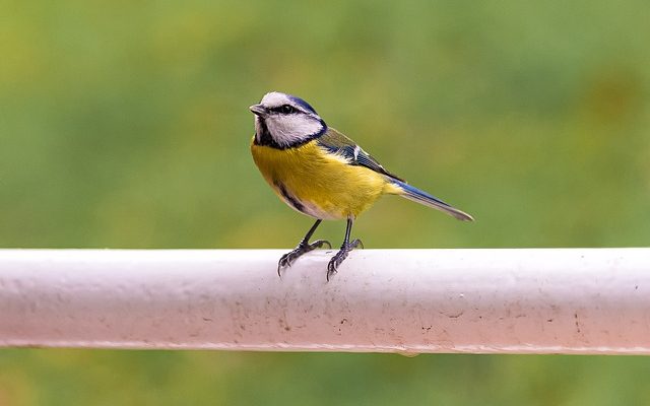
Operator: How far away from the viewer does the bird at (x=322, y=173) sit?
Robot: 0.714 m
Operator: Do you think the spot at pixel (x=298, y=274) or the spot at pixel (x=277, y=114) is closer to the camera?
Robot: the spot at pixel (x=298, y=274)
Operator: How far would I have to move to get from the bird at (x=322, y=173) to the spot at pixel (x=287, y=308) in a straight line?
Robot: 0.147 m
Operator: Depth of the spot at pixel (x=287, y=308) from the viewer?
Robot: 0.576 m
